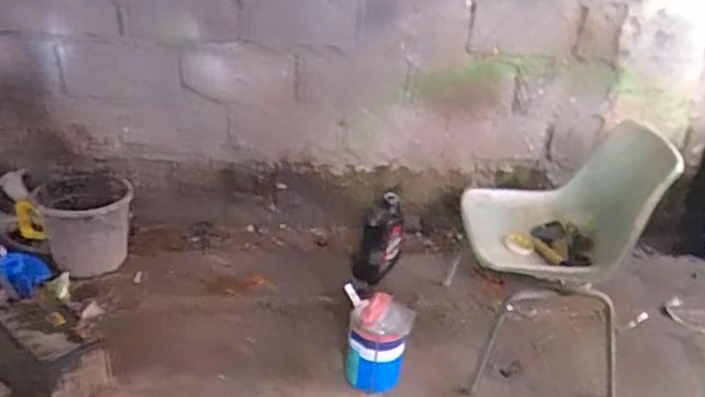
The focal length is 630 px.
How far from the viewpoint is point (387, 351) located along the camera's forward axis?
169.0cm

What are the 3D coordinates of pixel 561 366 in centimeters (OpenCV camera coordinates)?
(63.2, 50.8, 188.2)

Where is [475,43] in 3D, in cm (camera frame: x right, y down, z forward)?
(40.4, -50.7, 205.2)

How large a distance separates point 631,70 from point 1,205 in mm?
2189

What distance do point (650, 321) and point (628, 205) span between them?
0.570 meters

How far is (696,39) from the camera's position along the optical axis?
2.019m

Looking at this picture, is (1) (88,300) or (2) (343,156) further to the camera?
(2) (343,156)

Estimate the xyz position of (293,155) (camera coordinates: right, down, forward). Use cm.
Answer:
(-21.5, -15.9, 230.8)

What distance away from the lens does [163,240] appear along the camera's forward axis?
240.7cm

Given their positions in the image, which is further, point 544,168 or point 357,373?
point 544,168

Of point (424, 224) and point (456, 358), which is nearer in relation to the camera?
point (456, 358)

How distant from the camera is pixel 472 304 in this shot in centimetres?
203.2

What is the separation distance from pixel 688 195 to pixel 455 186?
0.879 metres

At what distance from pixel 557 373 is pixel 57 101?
6.028 feet

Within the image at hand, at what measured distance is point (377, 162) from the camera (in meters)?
2.302

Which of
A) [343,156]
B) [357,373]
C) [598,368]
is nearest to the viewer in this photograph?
[357,373]

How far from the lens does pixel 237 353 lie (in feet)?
6.633

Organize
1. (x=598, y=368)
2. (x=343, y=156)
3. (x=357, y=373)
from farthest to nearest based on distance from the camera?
(x=343, y=156) > (x=598, y=368) > (x=357, y=373)

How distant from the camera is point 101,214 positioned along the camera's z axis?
2.028m

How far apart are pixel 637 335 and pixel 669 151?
27.47 inches

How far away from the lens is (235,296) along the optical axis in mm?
2141

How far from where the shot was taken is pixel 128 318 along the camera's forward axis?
6.549 feet

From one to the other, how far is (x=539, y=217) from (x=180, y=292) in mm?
1176
